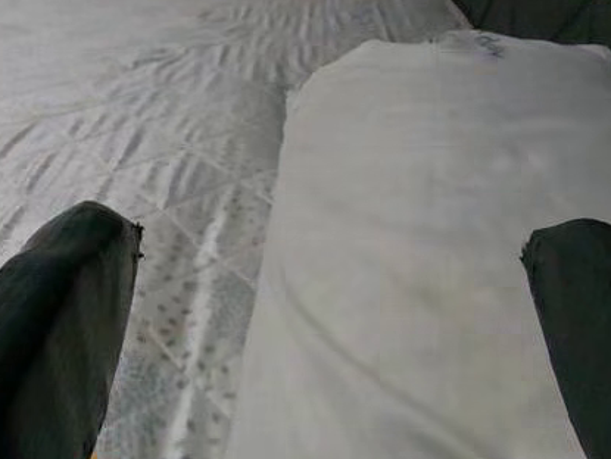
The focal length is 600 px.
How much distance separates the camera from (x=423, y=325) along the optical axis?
26.4 centimetres

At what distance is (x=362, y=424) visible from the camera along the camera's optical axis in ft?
0.792

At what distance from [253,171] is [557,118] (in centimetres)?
35.0

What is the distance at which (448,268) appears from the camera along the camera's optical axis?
0.285 m

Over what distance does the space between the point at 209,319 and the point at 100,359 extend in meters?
0.397

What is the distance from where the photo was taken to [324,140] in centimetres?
46.3

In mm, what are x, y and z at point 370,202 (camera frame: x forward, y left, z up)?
(348, -37, 16)

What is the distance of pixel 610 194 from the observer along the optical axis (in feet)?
1.031

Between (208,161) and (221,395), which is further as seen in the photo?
(208,161)

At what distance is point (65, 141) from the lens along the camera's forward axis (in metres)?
0.707

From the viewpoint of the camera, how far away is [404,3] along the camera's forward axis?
3.823 ft

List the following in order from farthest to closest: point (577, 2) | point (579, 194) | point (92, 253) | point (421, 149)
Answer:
point (577, 2) → point (421, 149) → point (579, 194) → point (92, 253)

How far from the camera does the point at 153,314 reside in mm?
473

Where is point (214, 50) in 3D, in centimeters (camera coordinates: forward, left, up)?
(96.3, 14.9, 29.1)

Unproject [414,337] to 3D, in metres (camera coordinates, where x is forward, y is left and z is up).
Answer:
(0.261, -0.046, -0.046)

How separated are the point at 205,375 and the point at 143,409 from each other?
49 mm

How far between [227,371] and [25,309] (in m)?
0.381

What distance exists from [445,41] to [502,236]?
29.9 cm

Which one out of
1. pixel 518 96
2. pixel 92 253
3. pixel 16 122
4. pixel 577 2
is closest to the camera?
pixel 92 253

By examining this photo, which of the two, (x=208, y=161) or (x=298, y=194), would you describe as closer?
(x=298, y=194)

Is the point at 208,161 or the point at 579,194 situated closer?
the point at 579,194

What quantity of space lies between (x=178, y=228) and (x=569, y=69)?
1.192 ft

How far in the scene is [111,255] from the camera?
8.7 centimetres
